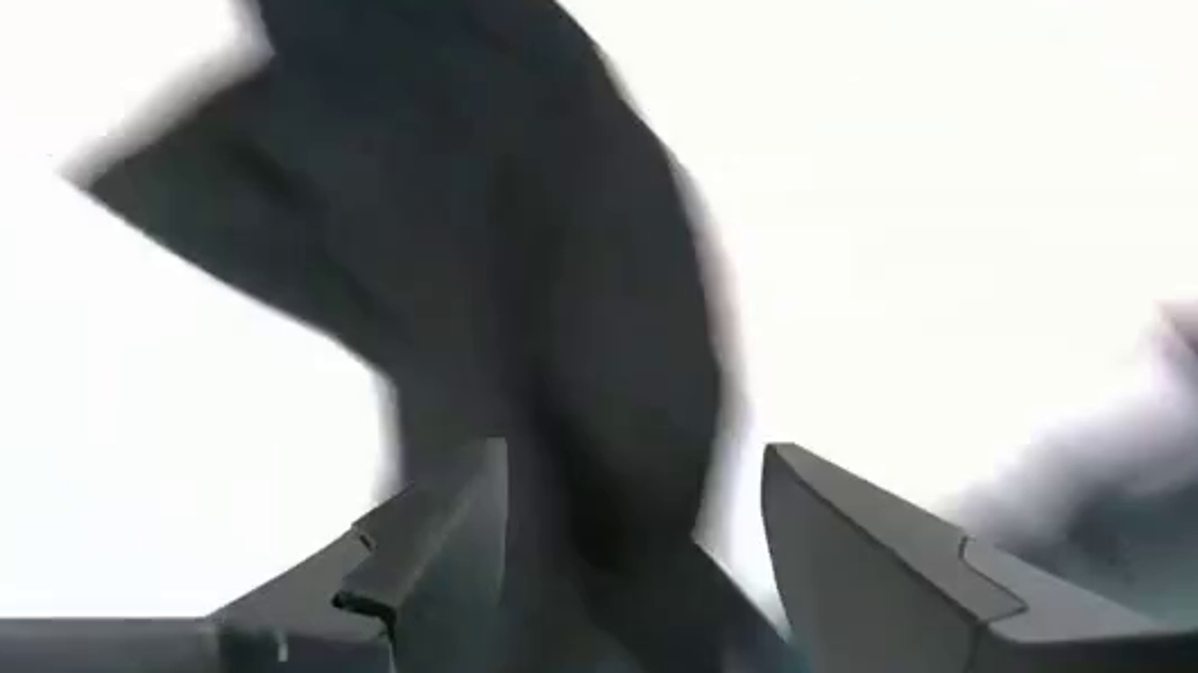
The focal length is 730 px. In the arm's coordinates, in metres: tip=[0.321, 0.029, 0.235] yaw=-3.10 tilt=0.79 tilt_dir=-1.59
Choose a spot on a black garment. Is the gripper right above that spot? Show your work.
Black garment: at (395, 143)
Going straight down, the gripper lands at: (552, 606)
Error right in the image: about -0.080 m
Error up in the image: about 0.213 m
Image right, in the arm's axes = (cos(yaw), sin(yaw)) = (cos(-3.10), sin(-3.10)) = (-0.999, -0.042)
Image up, in the arm's axes = (-sin(yaw), cos(yaw)) = (0.042, -0.999)
Move = error right * image right + error up * image up = -0.080 * (-0.999, -0.042) + 0.213 * (0.042, -0.999) = (0.089, -0.209) m
New position = tip + move = (0.321, 0.029) + (0.089, -0.209) = (0.410, -0.180) m
Length of the move = sqrt(0.089^2 + (-0.209)^2) = 0.227 m
Lined up (within 0.02 m)? 0.227 >= 0.02, so no
